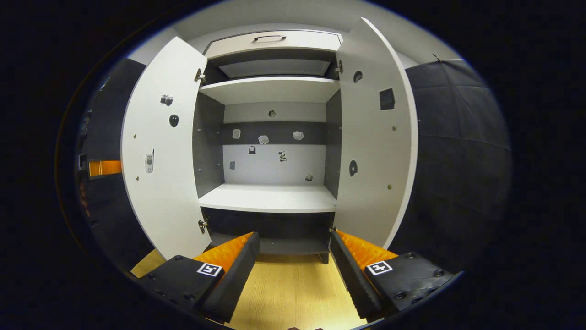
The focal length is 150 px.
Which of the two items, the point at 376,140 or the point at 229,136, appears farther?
the point at 229,136

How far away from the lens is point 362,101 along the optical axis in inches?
10.15

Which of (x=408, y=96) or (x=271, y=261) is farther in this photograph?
(x=271, y=261)

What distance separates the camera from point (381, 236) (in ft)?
0.625

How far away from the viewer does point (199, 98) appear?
41.9cm

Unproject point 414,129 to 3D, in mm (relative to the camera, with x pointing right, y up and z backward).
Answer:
(156, 58, -136)

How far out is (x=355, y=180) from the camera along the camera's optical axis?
31.7 cm

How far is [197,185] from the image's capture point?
45.4 cm

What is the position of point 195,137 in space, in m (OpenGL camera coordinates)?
(-0.361, 0.128, -0.437)

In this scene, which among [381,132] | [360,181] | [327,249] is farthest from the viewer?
[327,249]

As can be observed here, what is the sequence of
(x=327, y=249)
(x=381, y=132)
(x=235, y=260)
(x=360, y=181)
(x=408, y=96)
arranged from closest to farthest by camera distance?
(x=235, y=260) → (x=408, y=96) → (x=381, y=132) → (x=360, y=181) → (x=327, y=249)

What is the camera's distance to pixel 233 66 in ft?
1.576

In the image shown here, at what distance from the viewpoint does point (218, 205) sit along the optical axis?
0.423 metres

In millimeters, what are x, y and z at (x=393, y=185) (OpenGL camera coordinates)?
(148, -29, -183)

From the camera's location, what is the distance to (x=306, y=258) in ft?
1.699

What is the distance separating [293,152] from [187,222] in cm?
55.6

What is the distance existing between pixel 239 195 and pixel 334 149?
422 millimetres

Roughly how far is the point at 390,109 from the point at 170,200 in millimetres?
544

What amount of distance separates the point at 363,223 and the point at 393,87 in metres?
0.288

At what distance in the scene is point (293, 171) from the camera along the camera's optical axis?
2.304ft

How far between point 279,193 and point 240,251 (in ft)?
1.549

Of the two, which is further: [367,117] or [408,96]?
[367,117]

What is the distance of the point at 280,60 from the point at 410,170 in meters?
0.659
